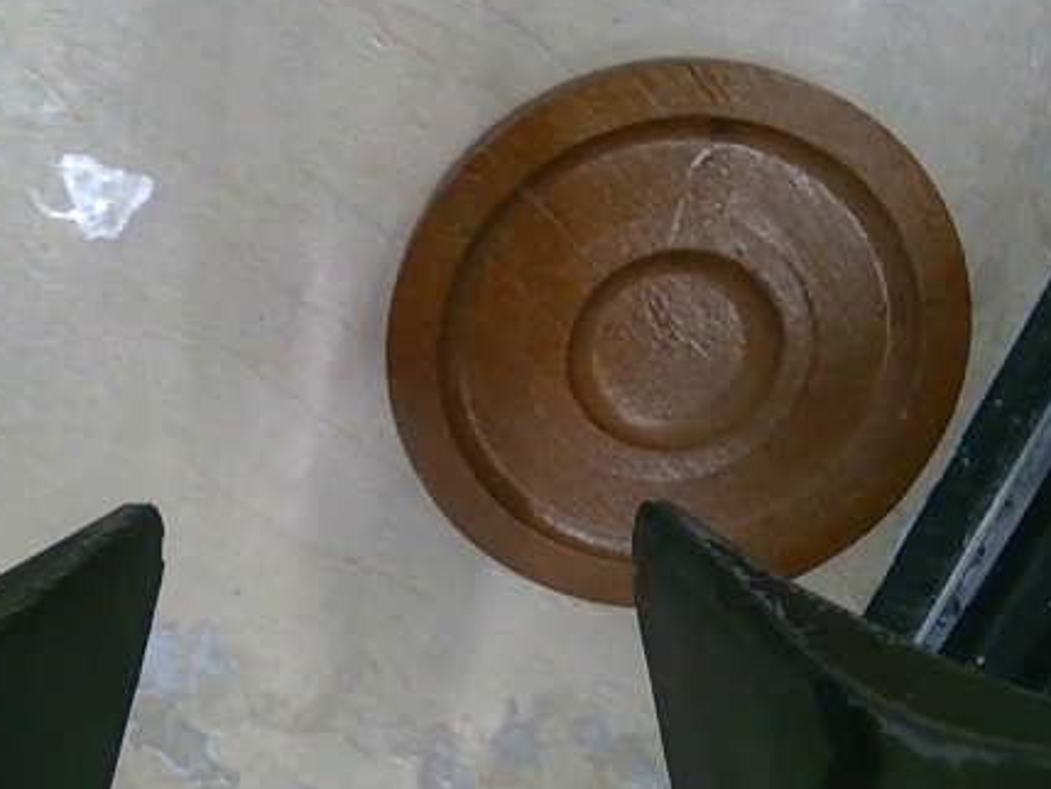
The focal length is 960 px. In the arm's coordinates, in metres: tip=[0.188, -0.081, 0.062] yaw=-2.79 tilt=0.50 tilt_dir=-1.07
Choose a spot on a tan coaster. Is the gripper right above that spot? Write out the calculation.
Tan coaster: at (684, 287)
Spot straight below the gripper: (422, 421)
Offset right in the image ≈ 0.049 m
Offset up in the image ≈ 0.027 m
Image right, in the arm's axes = (cos(yaw), sin(yaw)) = (cos(-2.79), sin(-2.79)) = (-0.939, -0.344)
Image up, in the arm's axes = (-sin(yaw), cos(yaw)) = (0.344, -0.939)
Move = offset right × image right + offset up × image up = 0.049 × (-0.939, -0.344) + 0.027 × (0.344, -0.939) = (-0.037, -0.042) m
Goal = tip + move = (0.188, -0.081) + (-0.037, -0.042) = (0.151, -0.123) m
Length of the move = √((-0.037)² + (-0.042)²) = 0.056 m
Lined up (within 0.02 m)? 0.056 ≥ 0.02, so no
